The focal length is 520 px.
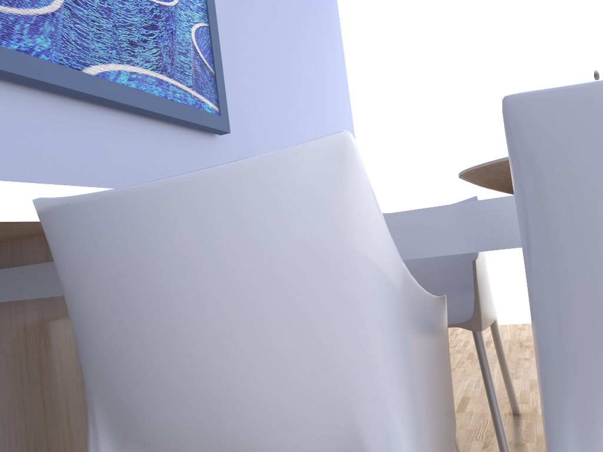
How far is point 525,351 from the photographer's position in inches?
108

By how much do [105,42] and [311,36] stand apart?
6.71ft

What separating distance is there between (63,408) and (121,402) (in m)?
0.56

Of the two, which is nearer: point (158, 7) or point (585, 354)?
point (585, 354)

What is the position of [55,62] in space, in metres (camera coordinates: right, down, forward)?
(-0.66, -0.44, 1.39)

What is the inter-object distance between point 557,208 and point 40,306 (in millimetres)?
1033

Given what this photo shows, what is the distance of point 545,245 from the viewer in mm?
445

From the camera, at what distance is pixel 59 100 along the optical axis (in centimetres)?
147

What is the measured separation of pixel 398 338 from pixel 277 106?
2.36 m

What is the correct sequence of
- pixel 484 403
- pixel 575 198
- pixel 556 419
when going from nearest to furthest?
pixel 575 198, pixel 556 419, pixel 484 403

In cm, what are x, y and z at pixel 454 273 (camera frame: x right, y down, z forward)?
(55, 17, 188)

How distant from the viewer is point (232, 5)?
2.47m

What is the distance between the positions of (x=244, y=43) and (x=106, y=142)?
3.78 feet

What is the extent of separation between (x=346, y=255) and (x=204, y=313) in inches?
6.1

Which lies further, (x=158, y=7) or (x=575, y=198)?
(x=158, y=7)

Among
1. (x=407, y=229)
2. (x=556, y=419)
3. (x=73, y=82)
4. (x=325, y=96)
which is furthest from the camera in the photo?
(x=325, y=96)

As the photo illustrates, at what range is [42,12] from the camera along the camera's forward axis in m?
1.37

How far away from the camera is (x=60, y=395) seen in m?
1.08

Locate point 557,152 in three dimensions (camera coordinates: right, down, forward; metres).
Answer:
(0.20, -0.06, 0.42)

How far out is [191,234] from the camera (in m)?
0.52

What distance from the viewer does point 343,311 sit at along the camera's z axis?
0.52 m

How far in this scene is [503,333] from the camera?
10.7 ft

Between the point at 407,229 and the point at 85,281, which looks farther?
the point at 407,229
